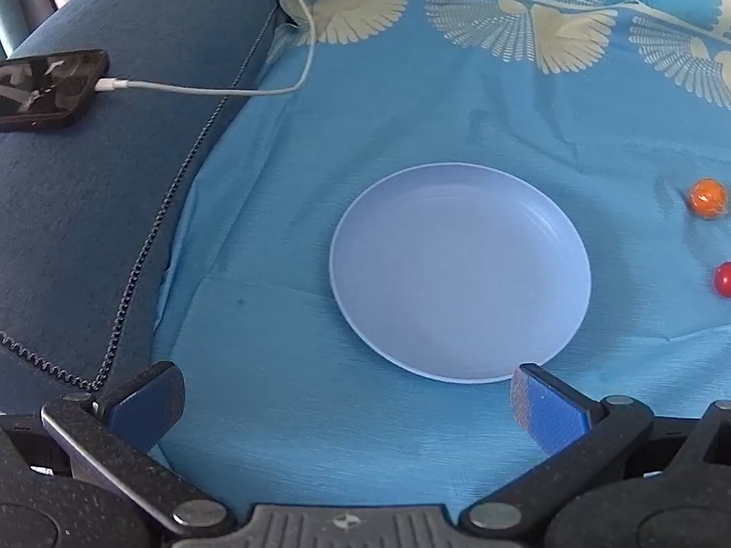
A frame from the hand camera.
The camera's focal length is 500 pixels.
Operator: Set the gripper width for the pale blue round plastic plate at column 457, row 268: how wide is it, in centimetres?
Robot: Around 19.6 cm across.
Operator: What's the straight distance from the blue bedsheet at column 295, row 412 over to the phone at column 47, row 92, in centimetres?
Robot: Best guess: 28.1 cm.
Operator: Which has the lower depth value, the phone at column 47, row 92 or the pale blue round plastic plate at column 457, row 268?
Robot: The phone is nearer.
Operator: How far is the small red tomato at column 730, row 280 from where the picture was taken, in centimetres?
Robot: Depth: 33.5 cm.
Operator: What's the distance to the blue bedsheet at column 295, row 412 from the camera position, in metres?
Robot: Looks like 0.322 m.
